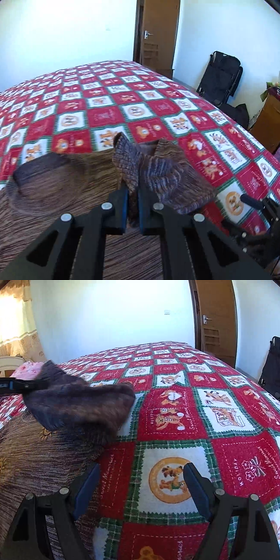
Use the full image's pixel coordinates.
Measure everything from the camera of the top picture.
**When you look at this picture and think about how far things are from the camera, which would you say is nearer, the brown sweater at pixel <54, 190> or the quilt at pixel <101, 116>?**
brown sweater

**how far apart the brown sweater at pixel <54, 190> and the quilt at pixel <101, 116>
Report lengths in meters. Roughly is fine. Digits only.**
0.23

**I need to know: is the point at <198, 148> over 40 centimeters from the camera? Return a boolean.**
False

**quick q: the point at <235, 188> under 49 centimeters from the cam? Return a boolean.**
True

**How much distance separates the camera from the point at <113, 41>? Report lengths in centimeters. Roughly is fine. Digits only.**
162

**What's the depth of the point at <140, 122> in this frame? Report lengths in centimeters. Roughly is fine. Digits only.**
35

